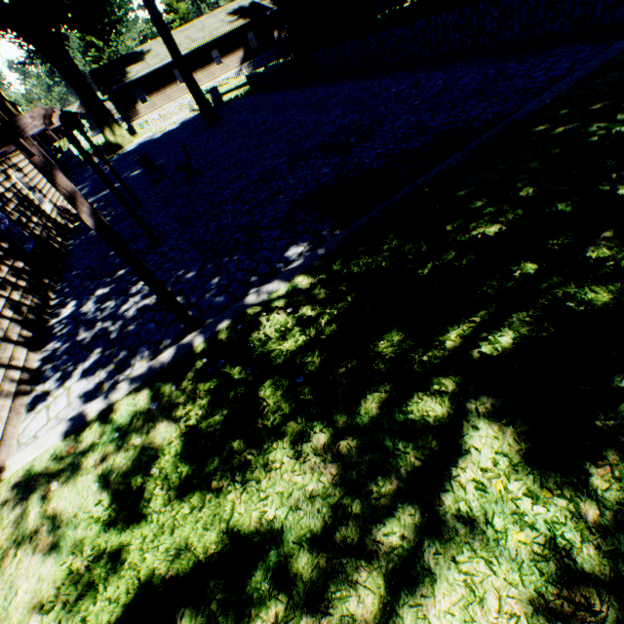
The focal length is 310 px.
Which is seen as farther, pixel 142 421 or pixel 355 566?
pixel 142 421

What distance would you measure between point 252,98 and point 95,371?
23573 millimetres

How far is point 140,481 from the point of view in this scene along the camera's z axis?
344 cm

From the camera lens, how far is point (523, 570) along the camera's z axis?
6.46 ft

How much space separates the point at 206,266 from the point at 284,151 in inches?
237

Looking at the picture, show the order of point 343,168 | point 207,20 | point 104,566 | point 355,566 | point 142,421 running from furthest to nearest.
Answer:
1. point 207,20
2. point 343,168
3. point 142,421
4. point 104,566
5. point 355,566

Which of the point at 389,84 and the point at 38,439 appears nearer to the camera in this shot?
the point at 38,439

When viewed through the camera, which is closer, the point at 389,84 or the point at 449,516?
the point at 449,516

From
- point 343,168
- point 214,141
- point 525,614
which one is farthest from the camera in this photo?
point 214,141

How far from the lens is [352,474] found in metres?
2.79

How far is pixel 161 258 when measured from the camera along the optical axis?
25.6 feet

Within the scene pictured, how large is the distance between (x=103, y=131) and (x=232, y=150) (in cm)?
2466

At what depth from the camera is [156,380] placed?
463 centimetres

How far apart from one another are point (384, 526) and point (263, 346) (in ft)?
8.19

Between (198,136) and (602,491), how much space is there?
22894mm

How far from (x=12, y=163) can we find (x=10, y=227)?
221 inches

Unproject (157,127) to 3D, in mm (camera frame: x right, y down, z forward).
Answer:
(-15579, -18626, 31453)

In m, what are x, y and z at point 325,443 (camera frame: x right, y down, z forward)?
(0.13, 1.28, 3.05)

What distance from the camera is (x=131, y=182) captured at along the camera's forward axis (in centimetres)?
1642

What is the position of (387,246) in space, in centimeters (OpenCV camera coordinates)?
(119, -104, 491)

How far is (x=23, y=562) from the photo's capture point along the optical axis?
3.34 m

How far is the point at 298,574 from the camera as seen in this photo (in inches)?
93.9

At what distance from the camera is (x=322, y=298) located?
4.57m
